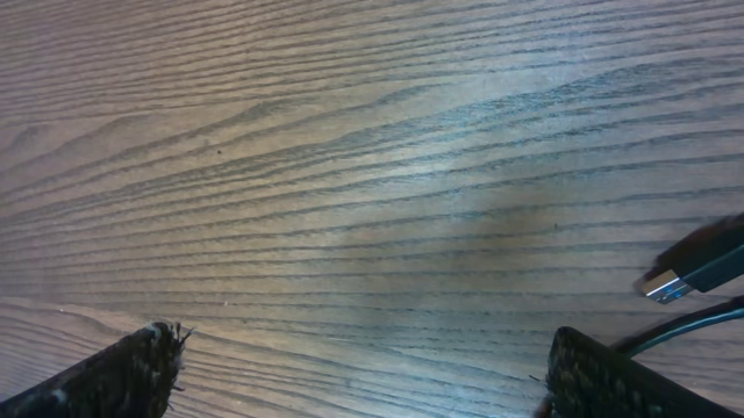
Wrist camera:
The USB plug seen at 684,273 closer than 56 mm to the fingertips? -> no
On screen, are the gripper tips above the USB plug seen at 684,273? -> no
